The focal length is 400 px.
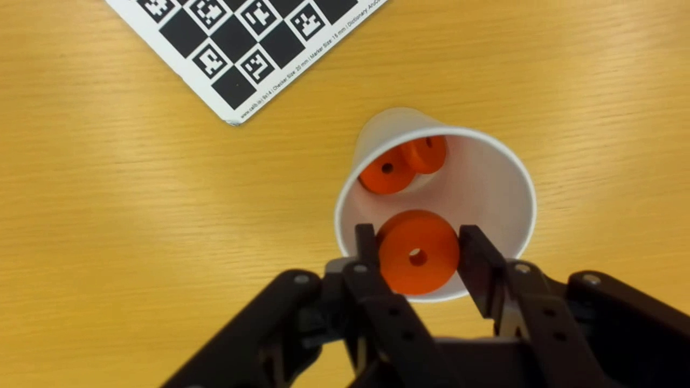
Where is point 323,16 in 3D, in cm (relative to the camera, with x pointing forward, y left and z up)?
(23.1, 1.4, 10.5)

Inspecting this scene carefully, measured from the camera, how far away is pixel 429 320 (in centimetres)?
34.1

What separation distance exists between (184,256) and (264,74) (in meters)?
0.155

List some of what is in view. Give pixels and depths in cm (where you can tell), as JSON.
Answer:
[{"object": "tapered white paper cup", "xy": [482, 185]}, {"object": "round orange disc", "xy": [420, 240], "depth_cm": 15.9}]

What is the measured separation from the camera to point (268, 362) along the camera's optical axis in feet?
0.306

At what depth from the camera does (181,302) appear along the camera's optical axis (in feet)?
1.059

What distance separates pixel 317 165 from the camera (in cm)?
27.7

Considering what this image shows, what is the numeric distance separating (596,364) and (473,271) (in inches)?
2.83

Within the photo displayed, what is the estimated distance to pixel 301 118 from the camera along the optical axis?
0.263 m

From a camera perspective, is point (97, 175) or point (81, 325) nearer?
point (97, 175)

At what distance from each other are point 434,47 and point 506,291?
0.586ft

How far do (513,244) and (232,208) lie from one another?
0.194 m

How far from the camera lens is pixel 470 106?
0.865ft

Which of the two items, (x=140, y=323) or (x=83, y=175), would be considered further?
(x=140, y=323)

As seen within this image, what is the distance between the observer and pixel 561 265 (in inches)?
12.59

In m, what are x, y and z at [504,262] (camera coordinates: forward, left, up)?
(0.131, -0.053, -0.022)

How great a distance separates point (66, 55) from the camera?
24.2 cm
